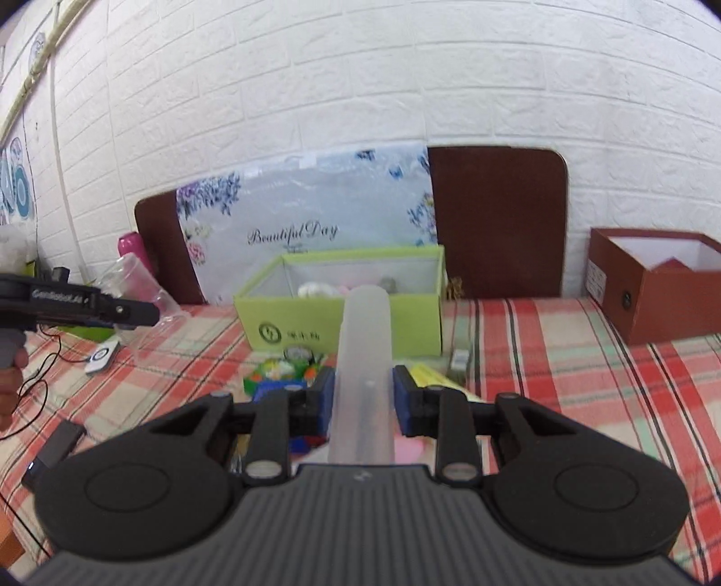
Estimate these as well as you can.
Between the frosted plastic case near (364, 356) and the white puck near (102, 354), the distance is 59.3 cm.
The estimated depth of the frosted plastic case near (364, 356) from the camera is 14.3 cm.
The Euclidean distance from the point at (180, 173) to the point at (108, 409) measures 46.1 cm.
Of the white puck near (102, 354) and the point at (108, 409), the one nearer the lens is the point at (108, 409).
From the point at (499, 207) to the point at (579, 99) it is 23.0 cm.
